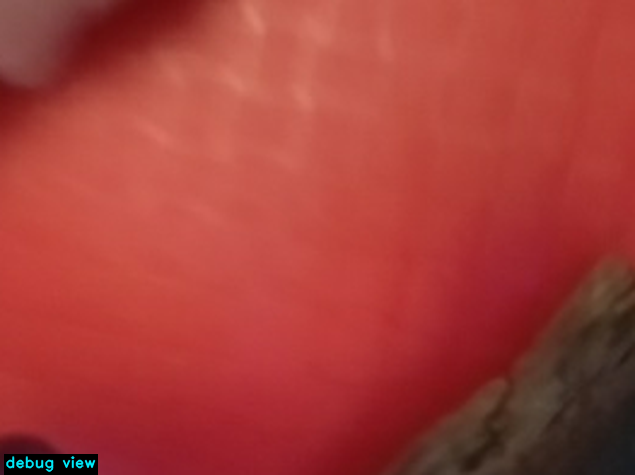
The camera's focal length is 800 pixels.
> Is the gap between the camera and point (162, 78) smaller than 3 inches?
No.
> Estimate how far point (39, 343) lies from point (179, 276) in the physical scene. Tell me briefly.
About 0.8 inches.
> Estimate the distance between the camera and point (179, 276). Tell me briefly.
Somewhere near 3.9 inches.
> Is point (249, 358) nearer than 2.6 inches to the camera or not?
No.
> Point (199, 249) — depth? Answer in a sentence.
It's about 3.9 inches away.
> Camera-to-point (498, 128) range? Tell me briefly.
3.7 inches, roughly.
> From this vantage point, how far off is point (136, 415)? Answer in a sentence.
The camera is 4.0 inches from point (136, 415).
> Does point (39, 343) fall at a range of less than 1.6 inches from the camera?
No.
